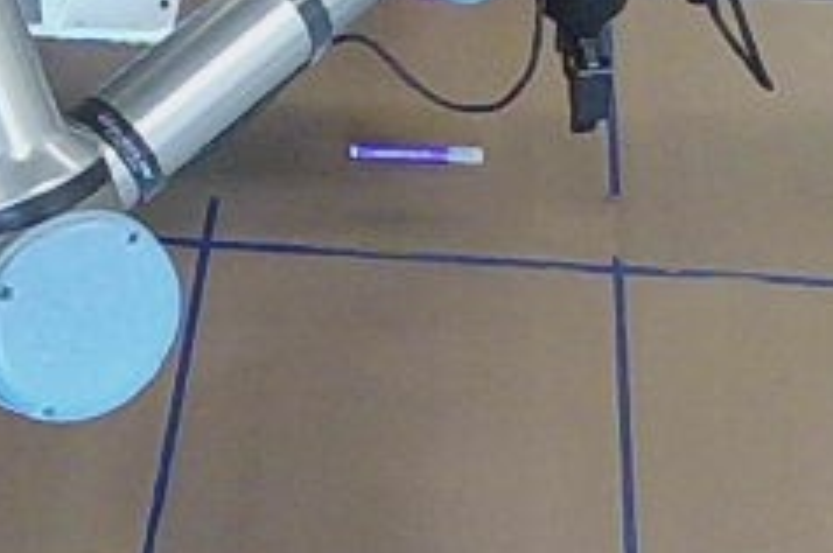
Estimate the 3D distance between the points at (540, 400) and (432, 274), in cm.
16.6
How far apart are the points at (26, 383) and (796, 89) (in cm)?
98.1
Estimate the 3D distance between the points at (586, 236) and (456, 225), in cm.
12.7
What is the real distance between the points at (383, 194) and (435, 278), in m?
0.117
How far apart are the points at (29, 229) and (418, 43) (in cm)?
82.9
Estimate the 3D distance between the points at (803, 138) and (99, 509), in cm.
79.5
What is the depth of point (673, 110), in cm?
135.6
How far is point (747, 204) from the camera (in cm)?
128.7
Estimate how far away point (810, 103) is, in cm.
136.2
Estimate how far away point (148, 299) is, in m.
0.693
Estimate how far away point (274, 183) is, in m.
1.300
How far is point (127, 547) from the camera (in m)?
1.076
